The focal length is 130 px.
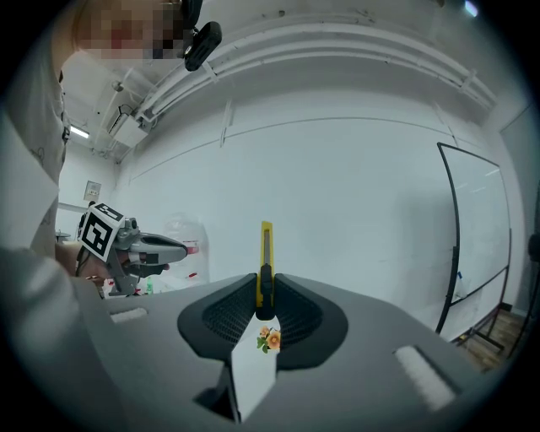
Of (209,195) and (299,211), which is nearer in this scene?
(299,211)

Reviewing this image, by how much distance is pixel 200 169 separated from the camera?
44.78 inches

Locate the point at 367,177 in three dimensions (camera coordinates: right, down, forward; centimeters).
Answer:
(64.0, -23.2, 69.9)

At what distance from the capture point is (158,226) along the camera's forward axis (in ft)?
4.077

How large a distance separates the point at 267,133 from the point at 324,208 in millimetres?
763

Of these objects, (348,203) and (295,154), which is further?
(295,154)

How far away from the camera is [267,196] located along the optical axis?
34.96 inches

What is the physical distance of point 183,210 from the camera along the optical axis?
44.48 inches

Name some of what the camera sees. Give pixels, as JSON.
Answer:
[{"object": "utility knife", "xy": [265, 252]}]

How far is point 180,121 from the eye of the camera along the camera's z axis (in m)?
1.503

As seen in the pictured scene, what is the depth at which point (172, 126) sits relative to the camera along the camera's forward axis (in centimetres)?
156.5

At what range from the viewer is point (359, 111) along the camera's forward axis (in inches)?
30.05

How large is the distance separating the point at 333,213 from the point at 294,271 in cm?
44.2

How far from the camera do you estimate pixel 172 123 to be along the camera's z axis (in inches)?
63.01

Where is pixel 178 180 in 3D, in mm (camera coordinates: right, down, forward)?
(-1017, -370, 1231)

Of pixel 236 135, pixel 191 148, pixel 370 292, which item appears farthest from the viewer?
pixel 191 148

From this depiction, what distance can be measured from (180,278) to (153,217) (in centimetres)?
106.6

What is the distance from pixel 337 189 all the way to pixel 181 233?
1.116 metres
